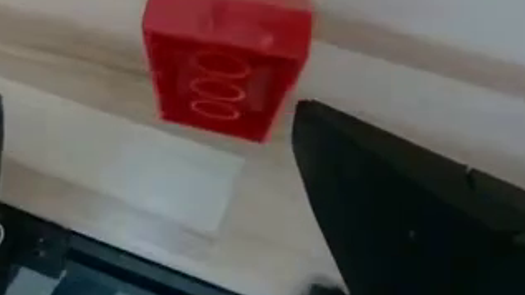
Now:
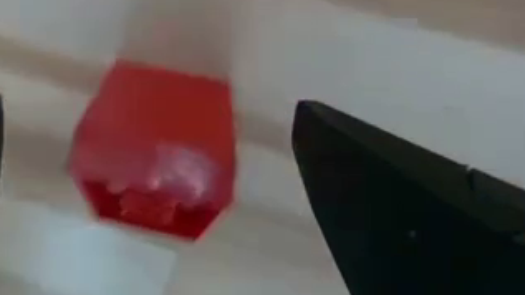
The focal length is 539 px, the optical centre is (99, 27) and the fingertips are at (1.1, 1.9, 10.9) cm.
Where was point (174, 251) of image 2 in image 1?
[241, 155]
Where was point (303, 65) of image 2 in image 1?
out of view
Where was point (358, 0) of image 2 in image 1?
out of view
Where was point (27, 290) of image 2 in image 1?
[103, 202]
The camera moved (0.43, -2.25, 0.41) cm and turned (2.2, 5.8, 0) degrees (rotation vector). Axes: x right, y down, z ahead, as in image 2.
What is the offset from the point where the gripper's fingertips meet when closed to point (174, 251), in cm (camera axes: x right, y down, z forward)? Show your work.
Same point in image 1: (241, 155)
Lens distortion: small
Without the rotation = (241, 155) rotated by (-2.2, -5.8, 0) degrees = (185, 174)
Parallax in y = 174 - 251 = -77 px
Pixels from centre = 174 - 27 = 147 px
Depth = (focal length * move down - pixels from centre * move ahead) / parallax = (539 * (-2.25) - 147 * 0.41) / (-77) = (-1212.75 - 60.27) / (-77) = -1273.02 / (-77) = 16.5 cm
Right of the camera = (x - centre x) * depth / focal length = (174 - 99) * 16.5 / 539 = 2.3 cm
Down from the camera = (y - centre y) * depth / focal length = (251 - 27) * 16.5 / 539 = 6.9 cm
From the fingertips = (right, down, depth) - fingertips = (2.3, 6.9, 16.5) - (1.1, 1.9, 10.9) = (1.2, 5.0, 5.6) cm
Between the fingers? no
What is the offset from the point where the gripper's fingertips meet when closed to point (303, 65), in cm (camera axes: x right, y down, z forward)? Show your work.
Same point in image 1: out of view, so can't triangulate
Depth ≈ 13.6 cm
Right of the camera = (x - centre x) * depth / focal length = (303 - 99) * 13.6 / 539 = 5.1 cm
Down from the camera = (y - centre y) * depth / focal length = (65 - 27) * 13.6 / 539 = 1.0 cm
From the fingertips = (right, down, depth) - fingertips = (5.1, 1.0, 13.6) - (1.1, 1.9, 10.9) = (4.0, -0.9, 2.7) cm
Between the fingers? no
